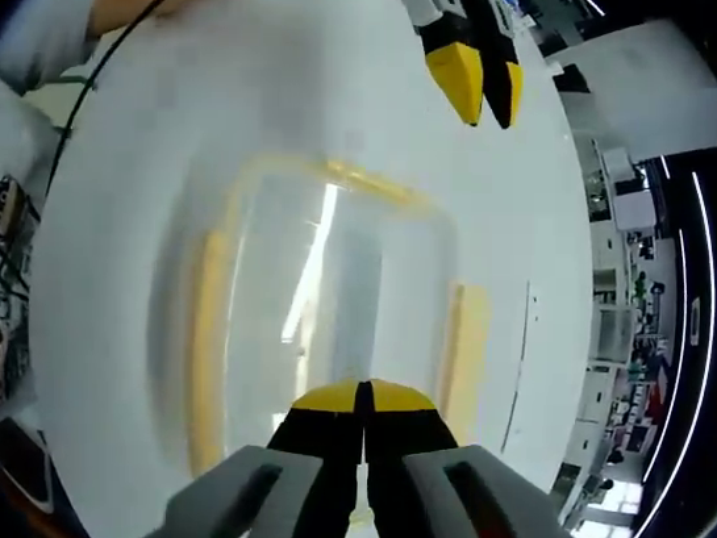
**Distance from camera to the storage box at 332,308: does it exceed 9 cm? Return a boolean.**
true

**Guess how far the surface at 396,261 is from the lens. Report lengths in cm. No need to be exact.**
24

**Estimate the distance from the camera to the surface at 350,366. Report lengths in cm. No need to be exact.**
21

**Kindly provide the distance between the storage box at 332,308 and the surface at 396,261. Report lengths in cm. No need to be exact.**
7

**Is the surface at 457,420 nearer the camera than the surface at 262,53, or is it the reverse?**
surface at 262,53

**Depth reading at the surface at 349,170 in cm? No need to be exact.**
22

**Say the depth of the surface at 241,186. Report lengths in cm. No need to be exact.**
17

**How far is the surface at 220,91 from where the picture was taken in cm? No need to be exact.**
16

